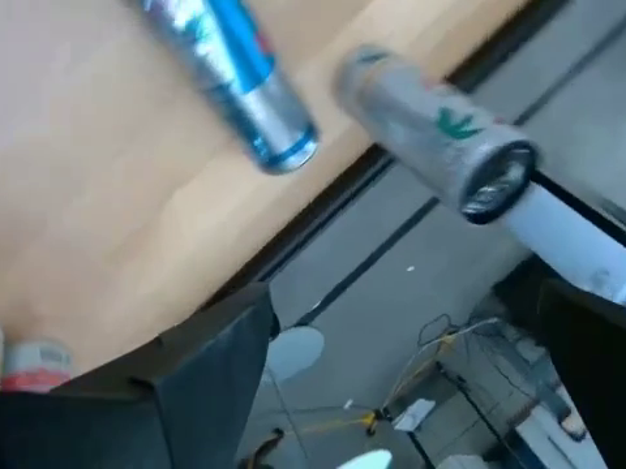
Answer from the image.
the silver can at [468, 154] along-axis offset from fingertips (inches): 5
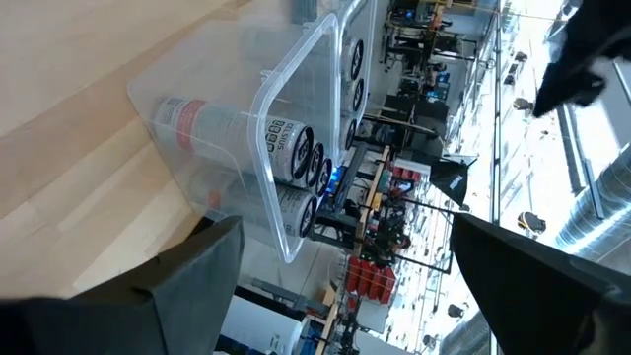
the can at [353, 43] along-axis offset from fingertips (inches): 13
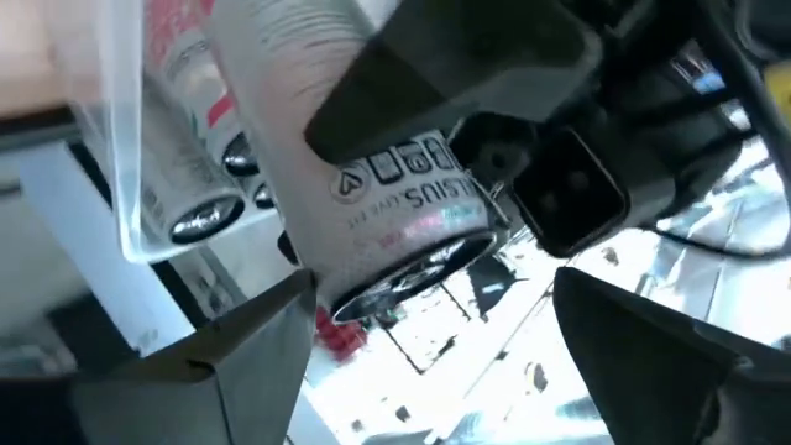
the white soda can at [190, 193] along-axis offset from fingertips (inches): 5
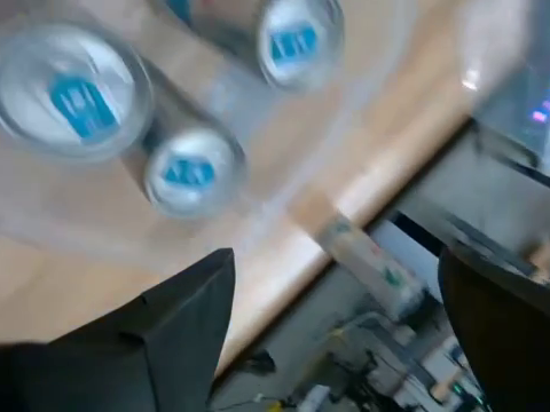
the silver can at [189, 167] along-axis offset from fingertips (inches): 3
